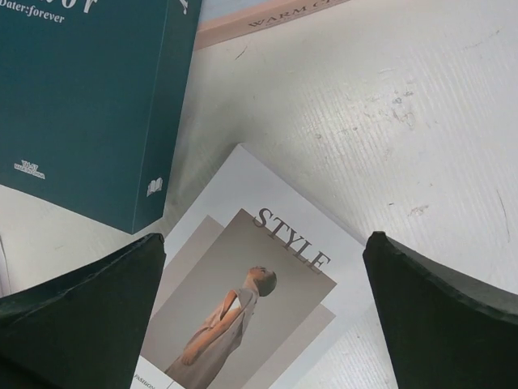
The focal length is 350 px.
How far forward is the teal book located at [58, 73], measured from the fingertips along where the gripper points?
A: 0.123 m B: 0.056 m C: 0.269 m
A
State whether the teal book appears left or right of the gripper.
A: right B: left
B
